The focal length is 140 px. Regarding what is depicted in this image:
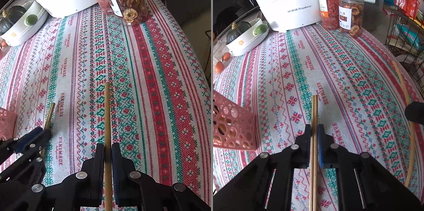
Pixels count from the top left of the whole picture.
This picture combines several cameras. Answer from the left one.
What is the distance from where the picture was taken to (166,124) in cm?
14.6

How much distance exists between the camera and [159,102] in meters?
0.16

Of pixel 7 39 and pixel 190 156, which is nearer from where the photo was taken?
pixel 190 156

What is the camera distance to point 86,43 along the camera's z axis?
0.24 meters

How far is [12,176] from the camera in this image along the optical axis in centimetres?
10.9

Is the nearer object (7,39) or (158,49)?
(158,49)

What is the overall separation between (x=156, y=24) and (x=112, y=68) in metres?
0.11

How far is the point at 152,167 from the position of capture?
0.14 meters

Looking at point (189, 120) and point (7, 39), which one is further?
point (7, 39)

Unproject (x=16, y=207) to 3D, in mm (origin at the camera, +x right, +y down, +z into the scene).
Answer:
(-40, 44, 42)

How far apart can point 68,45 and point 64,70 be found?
60 millimetres

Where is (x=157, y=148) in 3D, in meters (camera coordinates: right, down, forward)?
(0.056, 0.046, 0.142)

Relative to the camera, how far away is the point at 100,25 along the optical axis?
248 mm

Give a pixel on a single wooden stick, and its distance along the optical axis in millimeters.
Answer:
(107,114), 144 millimeters

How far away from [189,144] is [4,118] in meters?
0.30

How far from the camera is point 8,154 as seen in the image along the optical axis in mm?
147

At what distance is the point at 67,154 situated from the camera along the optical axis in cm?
18.2
